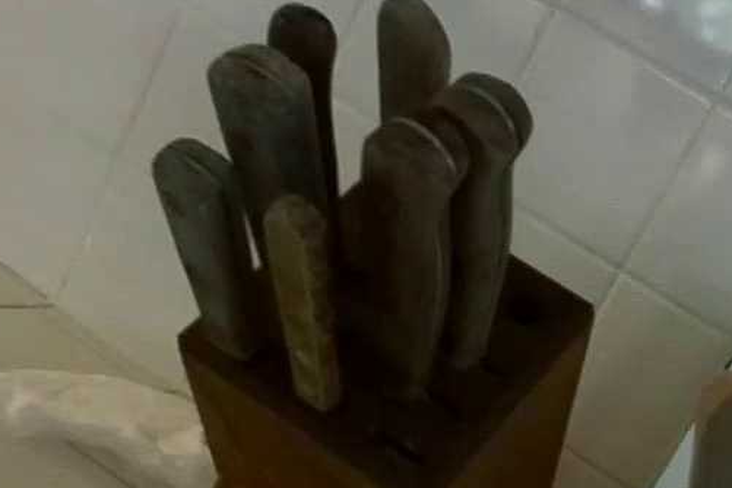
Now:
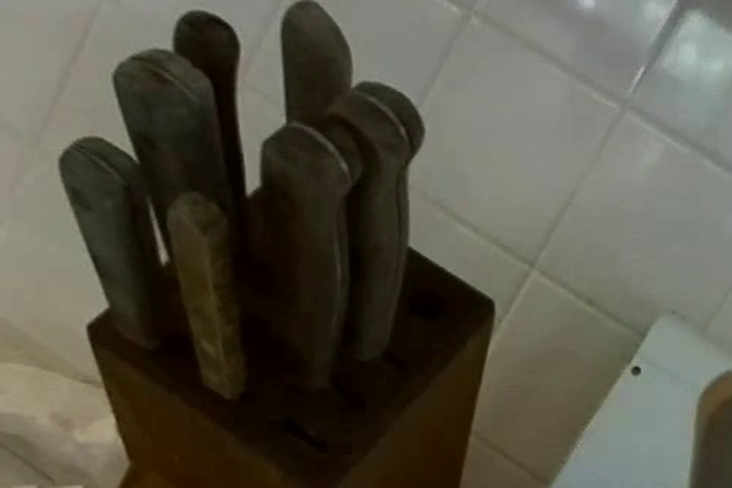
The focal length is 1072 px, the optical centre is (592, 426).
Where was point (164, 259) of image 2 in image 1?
[257, 265]
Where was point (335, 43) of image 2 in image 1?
[434, 33]
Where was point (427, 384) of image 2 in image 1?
[525, 393]
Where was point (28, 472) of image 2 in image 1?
[116, 485]
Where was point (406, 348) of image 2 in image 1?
[504, 355]
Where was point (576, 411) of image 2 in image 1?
[666, 418]
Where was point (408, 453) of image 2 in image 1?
[504, 465]
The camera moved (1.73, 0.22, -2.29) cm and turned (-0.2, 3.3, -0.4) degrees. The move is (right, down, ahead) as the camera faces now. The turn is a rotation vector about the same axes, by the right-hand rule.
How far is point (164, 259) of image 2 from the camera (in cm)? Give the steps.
In image 1: (257, 265)
Lens distortion: small
With the camera's turn undone = (257, 265) rotated by (0.2, -3.3, 0.4) degrees = (189, 255)
Shift in x = 189 - 164 = 25 px
Pixels from centre = 189 - 592 = -403 px
Depth = (focal length × move right - pixels from centre × move ahead) / shift = (1072 × 1.73 - (-403) × (-2.29)) / 25 = (1854.56 - 922.87) / 25 = 931.69 / 25 = 37.3 cm
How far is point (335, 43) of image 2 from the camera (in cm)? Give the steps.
In image 1: (434, 33)
Lens distortion: small
With the camera's turn undone = (434, 33) rotated by (0.2, -3.3, 0.4) degrees = (373, 23)
Shift in x = 373 - 335 = 38 px
Pixels from centre = 373 - 592 = -219 px
Depth = (focal length × move right - pixels from centre × move ahead) / shift = (1072 × 1.73 - (-219) × (-2.29)) / 38 = (1854.56 - 501.51) / 38 = 1353.05 / 38 = 35.6 cm
